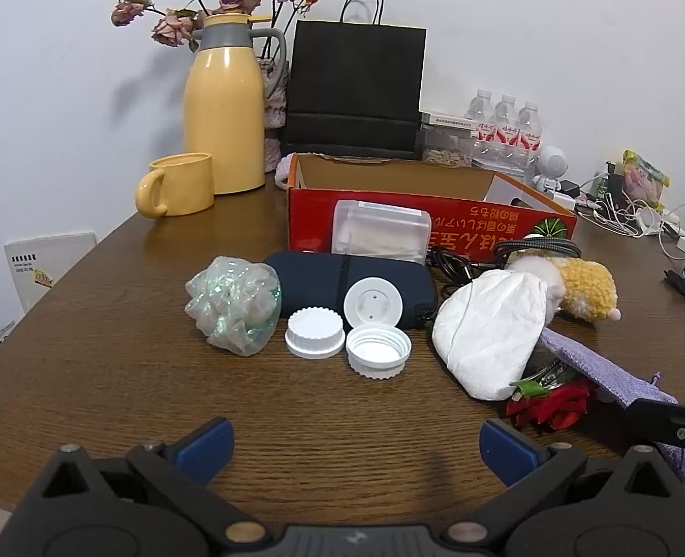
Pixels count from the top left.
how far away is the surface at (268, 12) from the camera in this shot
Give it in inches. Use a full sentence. The range from the camera to the surface at (268, 12) is 25.8 in.
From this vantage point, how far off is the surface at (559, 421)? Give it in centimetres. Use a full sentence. The surface at (559, 421) lies at roughly 18.3 cm from the camera.
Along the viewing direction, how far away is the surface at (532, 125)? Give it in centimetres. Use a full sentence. Along the camera's viewing axis, the surface at (532, 125) is 75.2 cm out.
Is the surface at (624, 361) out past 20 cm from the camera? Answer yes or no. yes
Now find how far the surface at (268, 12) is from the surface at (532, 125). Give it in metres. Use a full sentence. The surface at (532, 125) and the surface at (268, 12) sit about 0.637 m from each other.
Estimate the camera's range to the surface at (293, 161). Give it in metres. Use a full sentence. From the viewpoint of this photo, the surface at (293, 161) is 0.476 m away.
